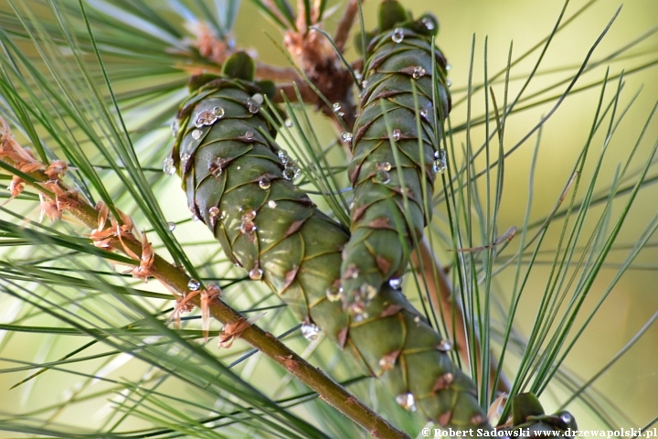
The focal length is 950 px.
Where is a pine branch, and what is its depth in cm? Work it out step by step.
Pixel: (450, 306)
Endpoints: (419, 246), (503, 392)
Apparent size = √((503 - 419)² + (392 - 246)²) = 168 px
True size ≈ 5.6 cm
Depth = focal length × true size / apparent size = 950 × 5.6 / 168 = 31.7 cm
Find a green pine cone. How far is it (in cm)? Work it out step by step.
Pixel: (306, 251)
Endpoints: (183, 103), (460, 427)
Apparent size = √((460 - 183)² + (427 - 103)²) = 426 px
True size ≈ 9.9 cm
Depth = focal length × true size / apparent size = 950 × 9.9 / 426 = 22.1 cm
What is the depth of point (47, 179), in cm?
23.5
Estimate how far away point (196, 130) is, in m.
0.246
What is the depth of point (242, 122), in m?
0.247
